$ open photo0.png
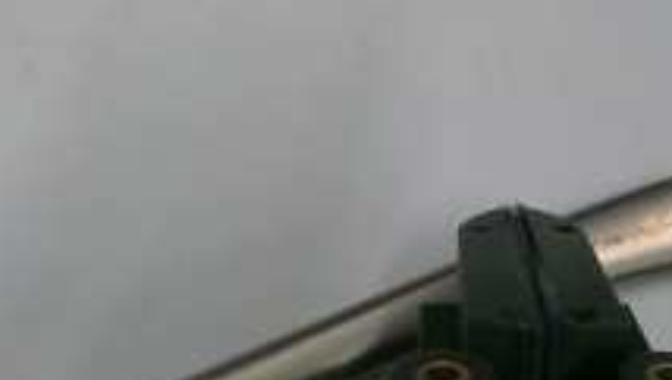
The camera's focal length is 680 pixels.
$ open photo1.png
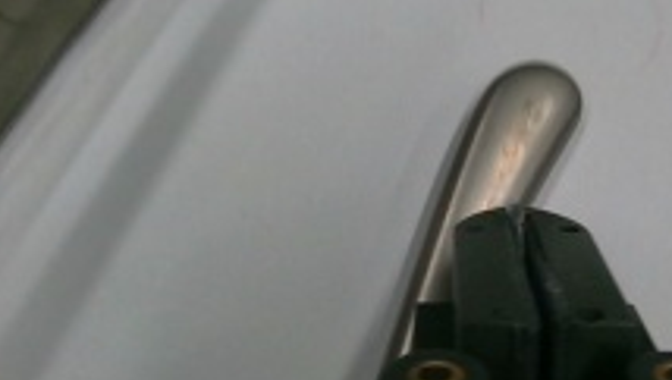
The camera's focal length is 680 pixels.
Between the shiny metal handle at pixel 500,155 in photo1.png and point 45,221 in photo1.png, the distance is 3 inches.
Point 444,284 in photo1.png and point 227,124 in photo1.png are 2 inches apart.
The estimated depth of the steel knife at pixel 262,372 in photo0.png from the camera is 4 inches.
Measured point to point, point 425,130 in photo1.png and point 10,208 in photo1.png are 3 inches apart.
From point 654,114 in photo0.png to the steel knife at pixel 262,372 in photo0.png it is 4 inches.
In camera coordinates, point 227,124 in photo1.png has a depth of 6 inches.
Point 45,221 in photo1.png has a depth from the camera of 5 inches.
